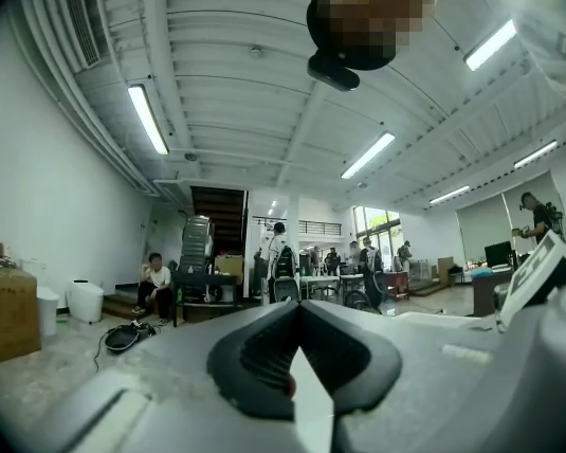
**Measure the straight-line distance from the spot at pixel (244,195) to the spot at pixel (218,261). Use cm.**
177.2 centimetres

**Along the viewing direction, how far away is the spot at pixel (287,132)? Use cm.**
209.2 centimetres

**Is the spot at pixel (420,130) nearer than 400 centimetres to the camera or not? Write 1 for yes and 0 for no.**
1

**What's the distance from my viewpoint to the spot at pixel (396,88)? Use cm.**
118.8 centimetres

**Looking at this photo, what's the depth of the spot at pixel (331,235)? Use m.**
5.701 metres

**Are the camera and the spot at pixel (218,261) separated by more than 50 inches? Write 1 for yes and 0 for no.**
1

